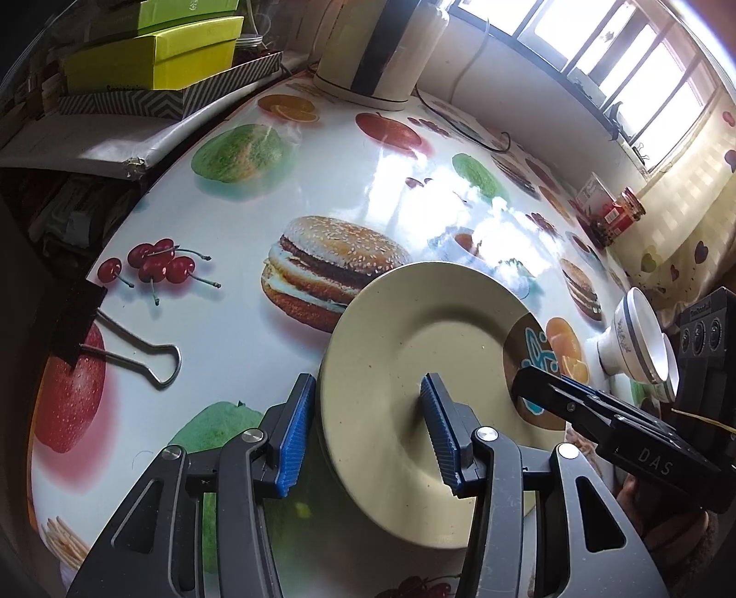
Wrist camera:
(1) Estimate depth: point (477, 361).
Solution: 14.3 centimetres
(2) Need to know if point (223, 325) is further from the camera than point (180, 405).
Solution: yep
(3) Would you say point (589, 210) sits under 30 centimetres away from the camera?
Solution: nope
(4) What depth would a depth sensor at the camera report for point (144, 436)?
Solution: 9.2 centimetres
